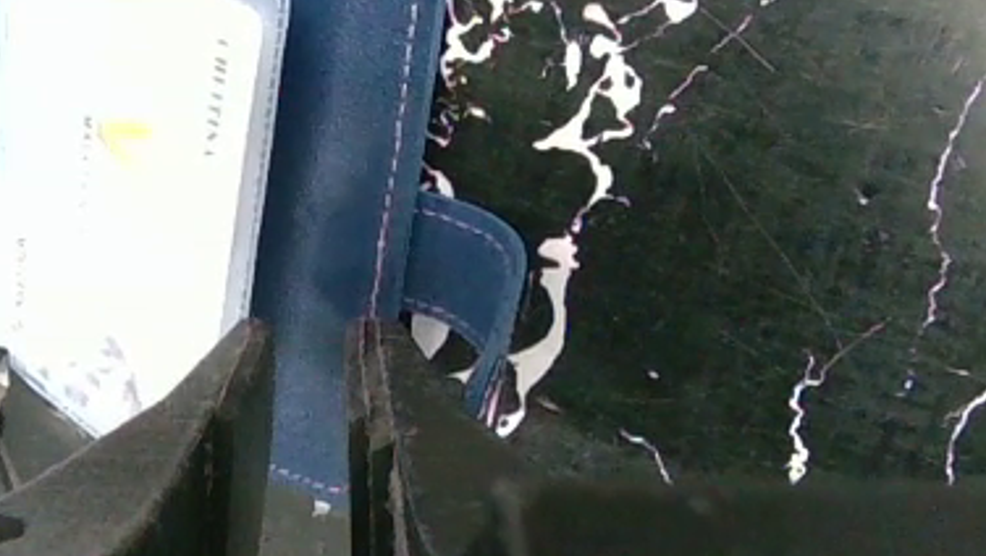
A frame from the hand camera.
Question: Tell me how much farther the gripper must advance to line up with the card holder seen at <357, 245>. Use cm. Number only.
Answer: 2.2

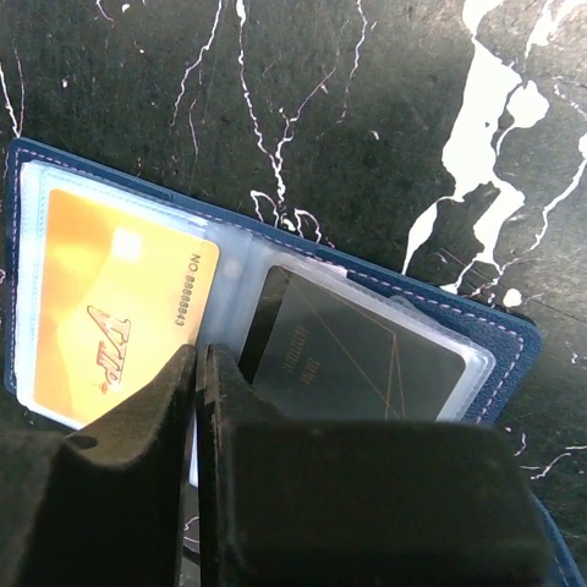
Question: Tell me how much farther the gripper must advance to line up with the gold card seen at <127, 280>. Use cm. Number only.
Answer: 1.7

